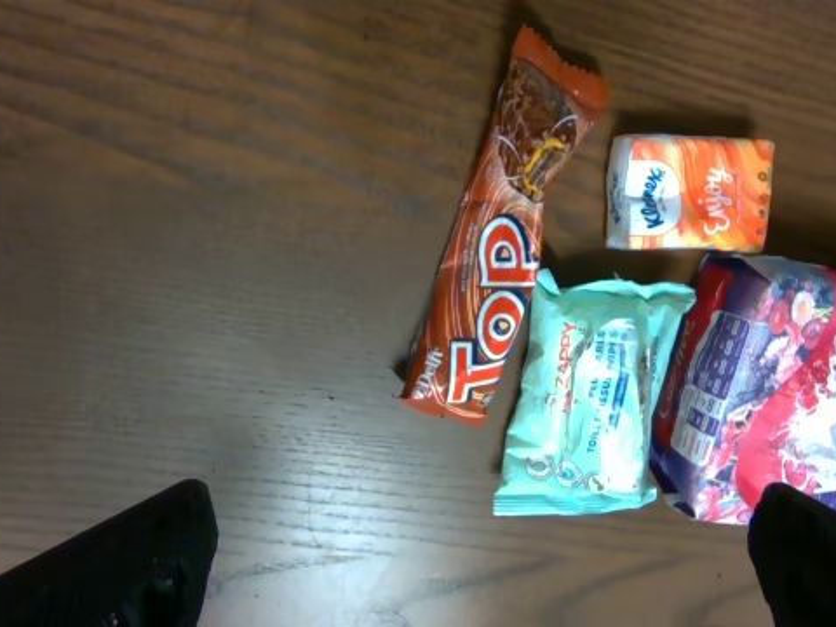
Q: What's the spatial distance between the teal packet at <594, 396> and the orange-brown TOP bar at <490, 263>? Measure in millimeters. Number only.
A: 78
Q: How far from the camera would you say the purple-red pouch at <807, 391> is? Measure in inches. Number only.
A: 10.0
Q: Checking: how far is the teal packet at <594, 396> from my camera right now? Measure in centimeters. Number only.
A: 26.2
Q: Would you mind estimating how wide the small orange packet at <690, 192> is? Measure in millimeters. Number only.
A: 50
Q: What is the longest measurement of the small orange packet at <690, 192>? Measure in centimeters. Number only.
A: 7.5
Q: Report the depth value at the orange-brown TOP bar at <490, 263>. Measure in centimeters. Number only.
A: 25.3
